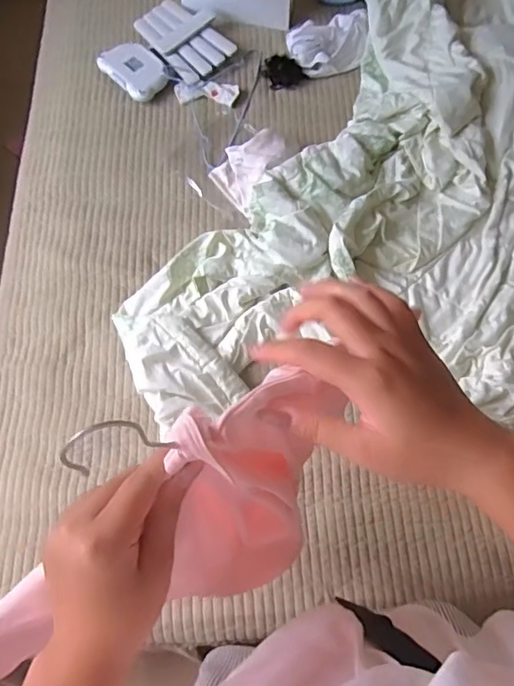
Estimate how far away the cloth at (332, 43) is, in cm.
135.2
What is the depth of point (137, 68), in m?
1.29
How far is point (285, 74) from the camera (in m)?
1.30
